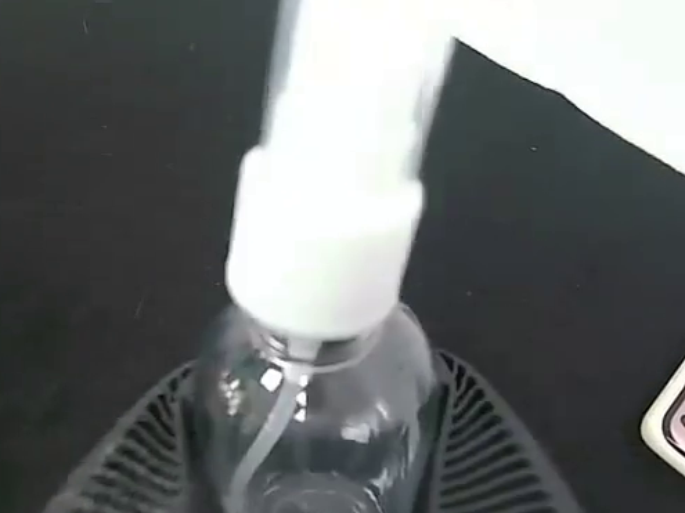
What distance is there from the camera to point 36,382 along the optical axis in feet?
0.589

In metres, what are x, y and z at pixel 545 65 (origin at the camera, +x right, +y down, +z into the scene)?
(0.110, -0.103, 0.344)

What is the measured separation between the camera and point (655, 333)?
0.745 feet

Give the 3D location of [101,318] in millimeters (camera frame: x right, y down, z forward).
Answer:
(-74, 19, 195)

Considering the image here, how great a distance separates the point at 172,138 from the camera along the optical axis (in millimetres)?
251

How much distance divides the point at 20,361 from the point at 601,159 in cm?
25.4

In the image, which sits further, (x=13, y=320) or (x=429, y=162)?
(x=429, y=162)

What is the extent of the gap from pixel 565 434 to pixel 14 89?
24.4 centimetres

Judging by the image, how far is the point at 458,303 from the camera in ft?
0.723

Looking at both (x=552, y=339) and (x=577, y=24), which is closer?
(x=552, y=339)

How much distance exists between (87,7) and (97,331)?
0.181m

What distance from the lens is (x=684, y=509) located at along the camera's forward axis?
0.593ft

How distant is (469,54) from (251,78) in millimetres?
120

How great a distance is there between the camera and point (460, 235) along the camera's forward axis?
9.56 inches

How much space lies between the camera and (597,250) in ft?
0.829

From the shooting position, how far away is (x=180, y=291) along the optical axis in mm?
205

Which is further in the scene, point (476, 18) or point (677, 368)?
point (476, 18)

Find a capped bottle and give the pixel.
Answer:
(314, 505)
